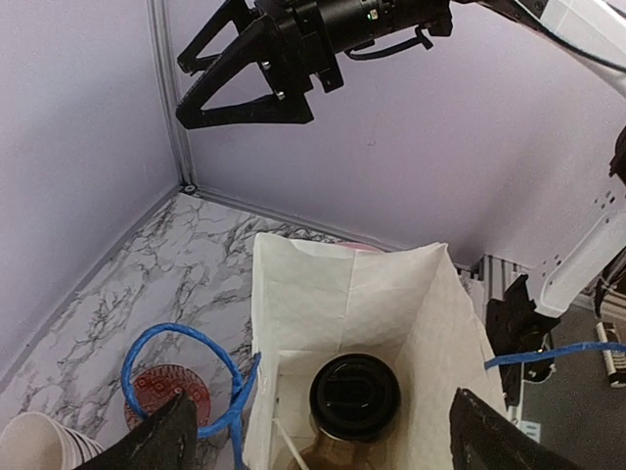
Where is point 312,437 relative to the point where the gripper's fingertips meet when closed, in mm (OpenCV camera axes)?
(-10, 202, 289)

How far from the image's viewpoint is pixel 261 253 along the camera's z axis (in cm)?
25.3

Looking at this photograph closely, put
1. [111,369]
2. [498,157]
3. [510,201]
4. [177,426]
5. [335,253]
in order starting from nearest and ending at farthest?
[177,426]
[335,253]
[111,369]
[498,157]
[510,201]

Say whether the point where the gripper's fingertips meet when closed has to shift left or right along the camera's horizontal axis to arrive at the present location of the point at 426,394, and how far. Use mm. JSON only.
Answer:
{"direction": "right", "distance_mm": 95}

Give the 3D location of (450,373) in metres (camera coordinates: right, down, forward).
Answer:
(0.101, 0.101, 0.227)

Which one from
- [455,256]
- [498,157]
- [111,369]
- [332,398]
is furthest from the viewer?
[455,256]

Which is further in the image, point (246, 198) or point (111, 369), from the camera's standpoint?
point (246, 198)

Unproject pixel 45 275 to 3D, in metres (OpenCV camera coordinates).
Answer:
(-0.504, 0.062, 0.462)

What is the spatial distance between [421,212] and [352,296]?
398mm

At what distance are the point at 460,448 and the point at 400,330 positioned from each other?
247 mm

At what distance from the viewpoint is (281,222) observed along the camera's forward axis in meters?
0.671

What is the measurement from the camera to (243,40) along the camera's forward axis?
0.150m

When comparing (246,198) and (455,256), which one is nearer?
(455,256)

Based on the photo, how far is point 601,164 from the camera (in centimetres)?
42.0

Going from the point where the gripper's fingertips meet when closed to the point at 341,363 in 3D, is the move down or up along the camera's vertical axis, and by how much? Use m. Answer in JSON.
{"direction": "down", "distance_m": 0.067}

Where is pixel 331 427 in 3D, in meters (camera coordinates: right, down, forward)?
(0.011, 0.173, 0.276)

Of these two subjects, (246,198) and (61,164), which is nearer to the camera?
(61,164)

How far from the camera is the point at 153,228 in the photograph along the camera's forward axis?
0.646 m

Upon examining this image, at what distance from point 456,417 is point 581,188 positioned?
59.2cm

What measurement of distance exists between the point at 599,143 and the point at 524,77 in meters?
0.178

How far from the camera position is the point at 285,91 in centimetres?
17.4

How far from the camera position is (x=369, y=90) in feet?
1.671

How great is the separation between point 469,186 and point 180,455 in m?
0.593

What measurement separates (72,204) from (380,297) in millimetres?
564

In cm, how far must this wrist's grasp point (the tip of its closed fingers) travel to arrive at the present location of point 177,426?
4.4

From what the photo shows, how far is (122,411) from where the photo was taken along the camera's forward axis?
376 mm

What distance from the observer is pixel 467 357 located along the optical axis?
0.683 feet
